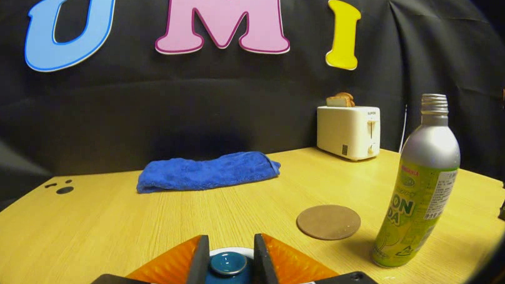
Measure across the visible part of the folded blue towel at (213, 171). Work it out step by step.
Physical span: about 31.7 cm
Opposite edges: (138, 179), (280, 165)
Span in the image = sqrt((280 - 138)^2 + (179 - 165)^2) = 143 px
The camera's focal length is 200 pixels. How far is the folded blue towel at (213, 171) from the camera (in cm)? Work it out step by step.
Distance from the camera = focal length * physical span / span in the image = 200 * 31.7 / 143 = 44.3 cm
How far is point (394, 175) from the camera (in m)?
0.366
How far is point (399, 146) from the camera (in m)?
0.745
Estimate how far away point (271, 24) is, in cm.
45.5
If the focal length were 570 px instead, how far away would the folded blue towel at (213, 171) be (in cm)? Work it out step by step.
Distance from the camera = focal length * physical span / span in the image = 570 * 31.7 / 143 = 126.4 cm
